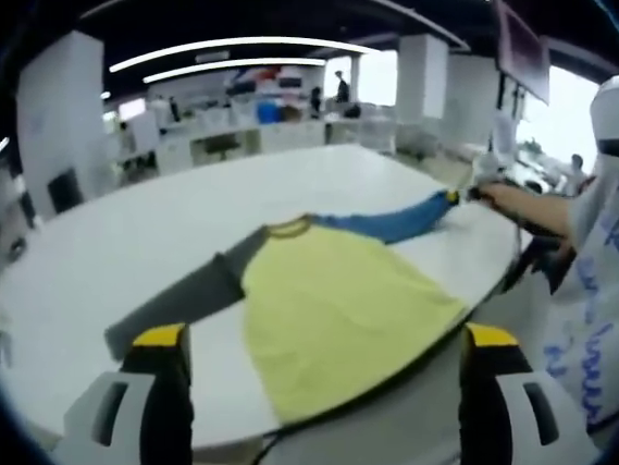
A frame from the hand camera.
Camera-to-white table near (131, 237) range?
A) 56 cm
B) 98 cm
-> A
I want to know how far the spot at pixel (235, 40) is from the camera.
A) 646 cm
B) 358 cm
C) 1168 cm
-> B
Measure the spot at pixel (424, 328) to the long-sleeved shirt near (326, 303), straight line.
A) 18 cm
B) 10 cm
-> A
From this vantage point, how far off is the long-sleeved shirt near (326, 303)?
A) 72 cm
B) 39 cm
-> B
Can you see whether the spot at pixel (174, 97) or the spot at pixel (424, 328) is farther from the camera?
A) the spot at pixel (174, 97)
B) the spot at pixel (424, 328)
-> A
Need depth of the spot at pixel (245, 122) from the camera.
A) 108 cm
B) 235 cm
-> B
